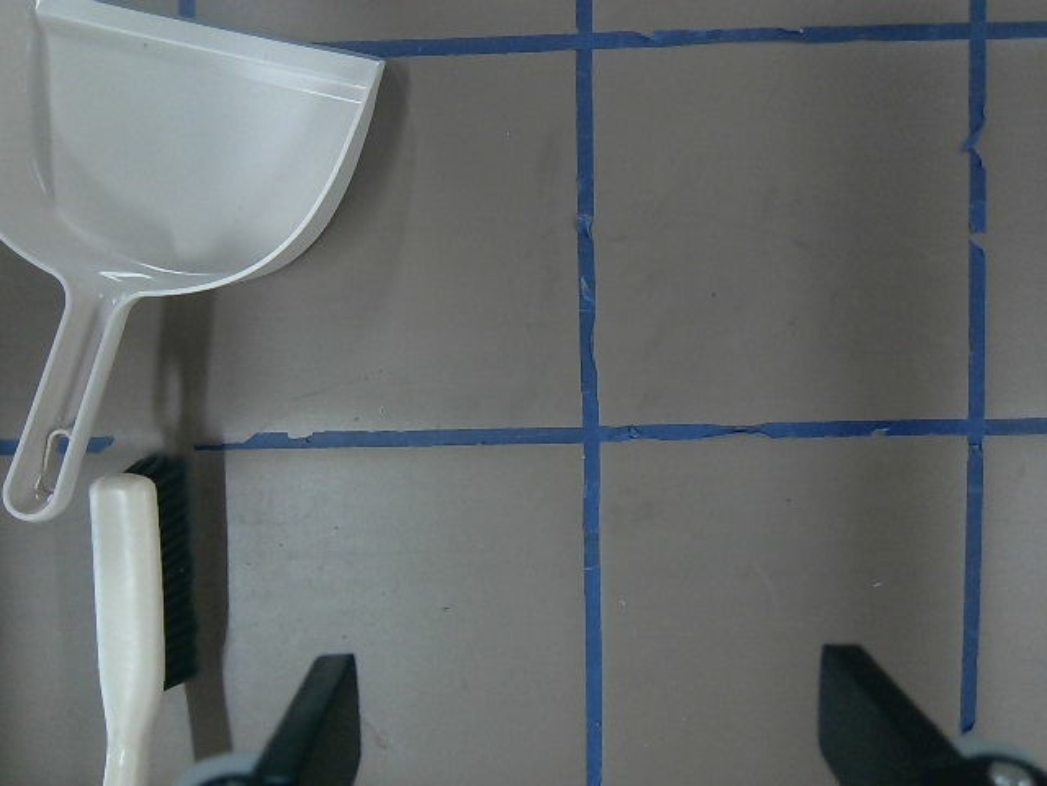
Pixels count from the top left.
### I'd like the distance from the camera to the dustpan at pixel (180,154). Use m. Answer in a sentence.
In camera coordinates, the dustpan at pixel (180,154) has a depth of 0.464 metres.

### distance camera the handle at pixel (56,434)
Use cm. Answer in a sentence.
Looking through the camera, the handle at pixel (56,434) is about 40.2 centimetres away.

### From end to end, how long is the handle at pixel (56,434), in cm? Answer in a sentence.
End to end, the handle at pixel (56,434) spans about 12.4 centimetres.

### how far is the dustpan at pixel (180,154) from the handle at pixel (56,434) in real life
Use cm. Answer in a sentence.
As the crow flies, the handle at pixel (56,434) to the dustpan at pixel (180,154) is 18.3 centimetres.

